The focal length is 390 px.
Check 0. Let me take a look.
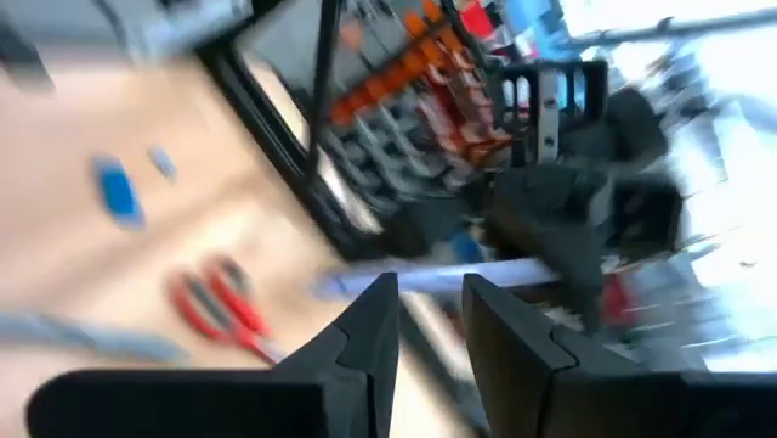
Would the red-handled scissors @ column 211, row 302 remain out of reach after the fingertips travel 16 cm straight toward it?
yes

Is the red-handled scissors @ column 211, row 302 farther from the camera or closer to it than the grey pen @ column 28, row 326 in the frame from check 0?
farther

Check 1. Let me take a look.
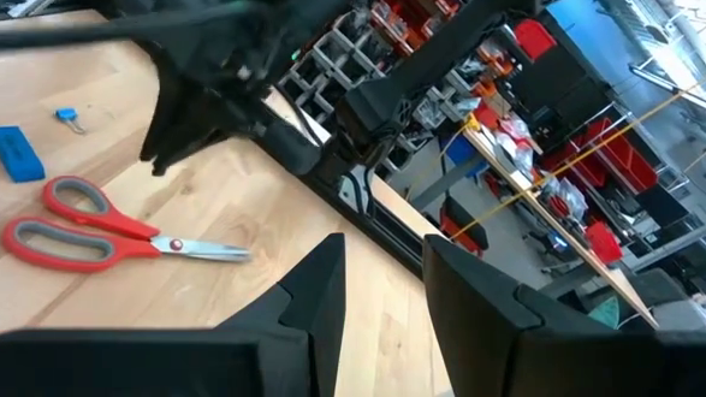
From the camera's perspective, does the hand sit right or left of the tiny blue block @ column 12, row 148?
right

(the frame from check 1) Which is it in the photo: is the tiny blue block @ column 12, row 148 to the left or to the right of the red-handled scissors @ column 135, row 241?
left

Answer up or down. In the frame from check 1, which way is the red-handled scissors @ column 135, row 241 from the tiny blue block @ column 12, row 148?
down

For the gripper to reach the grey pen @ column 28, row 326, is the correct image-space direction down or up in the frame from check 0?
down

